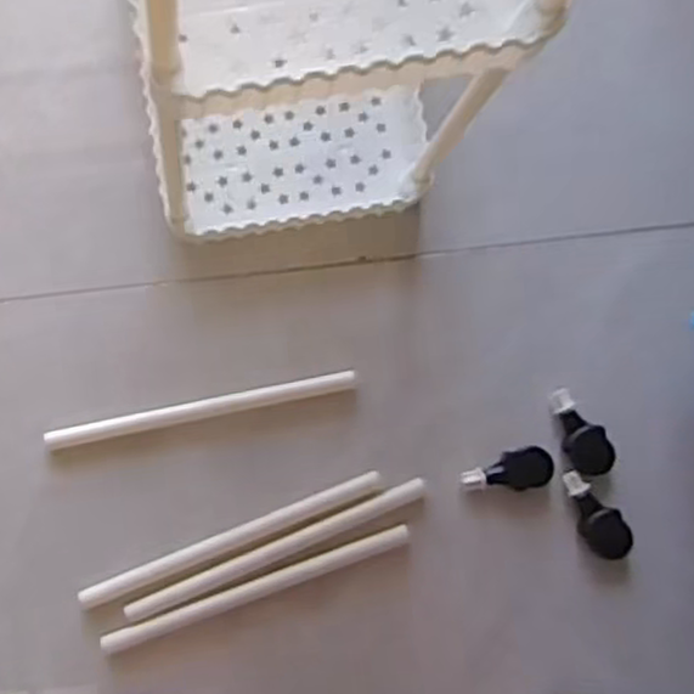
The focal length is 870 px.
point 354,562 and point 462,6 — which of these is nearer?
point 462,6

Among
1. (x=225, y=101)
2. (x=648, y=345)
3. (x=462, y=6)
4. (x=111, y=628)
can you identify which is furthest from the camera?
(x=648, y=345)

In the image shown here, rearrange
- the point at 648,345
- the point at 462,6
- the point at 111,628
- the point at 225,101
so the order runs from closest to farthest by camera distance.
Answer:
the point at 225,101, the point at 462,6, the point at 111,628, the point at 648,345

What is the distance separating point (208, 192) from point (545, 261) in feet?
0.83

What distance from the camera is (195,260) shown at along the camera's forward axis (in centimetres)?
64.2

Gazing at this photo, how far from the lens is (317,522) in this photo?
2.068 ft

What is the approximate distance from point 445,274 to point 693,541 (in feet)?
0.82

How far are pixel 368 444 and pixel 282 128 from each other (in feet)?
0.80

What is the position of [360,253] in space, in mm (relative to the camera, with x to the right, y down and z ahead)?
(7, -70, 663)

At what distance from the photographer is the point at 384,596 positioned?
2.076ft

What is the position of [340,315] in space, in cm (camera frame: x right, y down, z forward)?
(-0.7, -2.3, 65.2)

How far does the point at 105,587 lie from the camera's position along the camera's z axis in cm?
60.0

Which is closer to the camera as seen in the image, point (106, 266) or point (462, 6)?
point (462, 6)

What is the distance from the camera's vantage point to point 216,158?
0.65m

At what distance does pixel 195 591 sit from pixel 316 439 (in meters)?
0.14

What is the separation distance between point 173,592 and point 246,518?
74 millimetres

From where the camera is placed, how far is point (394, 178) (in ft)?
2.19

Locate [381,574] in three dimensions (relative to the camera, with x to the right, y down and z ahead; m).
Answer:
(0.021, 0.161, 0.635)

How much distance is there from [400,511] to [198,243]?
9.52 inches

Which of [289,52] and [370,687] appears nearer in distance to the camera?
[289,52]

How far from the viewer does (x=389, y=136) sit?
0.67 meters

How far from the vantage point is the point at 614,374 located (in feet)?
2.20

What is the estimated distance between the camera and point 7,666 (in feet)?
1.94
